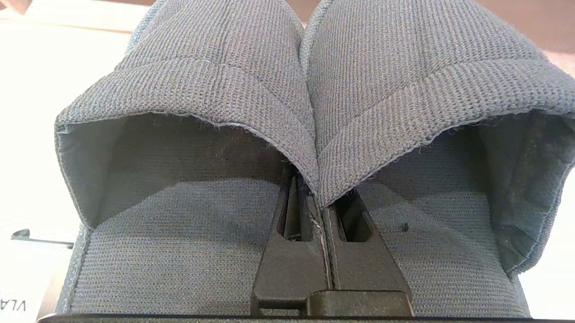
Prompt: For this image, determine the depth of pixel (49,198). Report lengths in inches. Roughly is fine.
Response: 25 inches

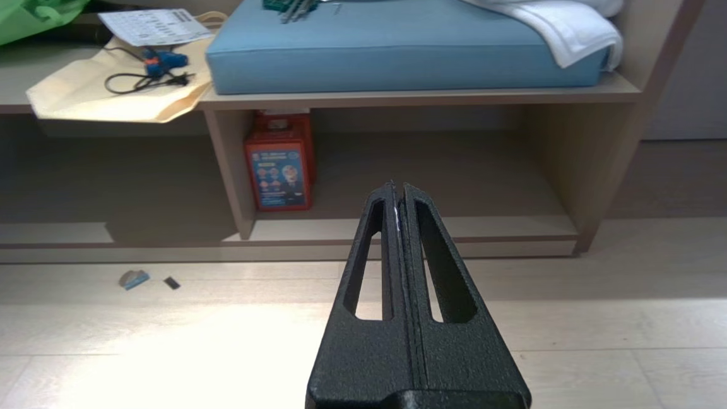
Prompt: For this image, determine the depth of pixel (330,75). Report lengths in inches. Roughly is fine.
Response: 29 inches

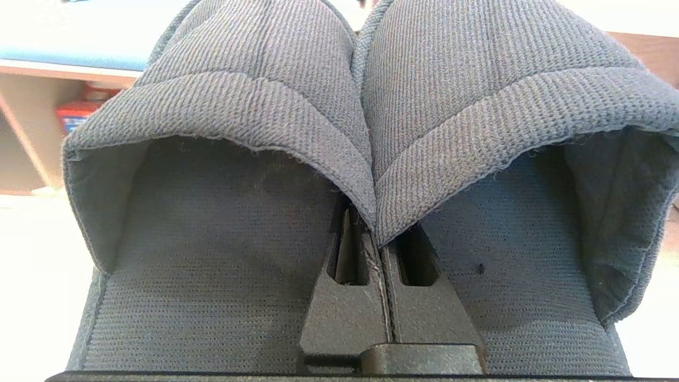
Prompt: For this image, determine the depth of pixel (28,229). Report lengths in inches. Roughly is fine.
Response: 36 inches

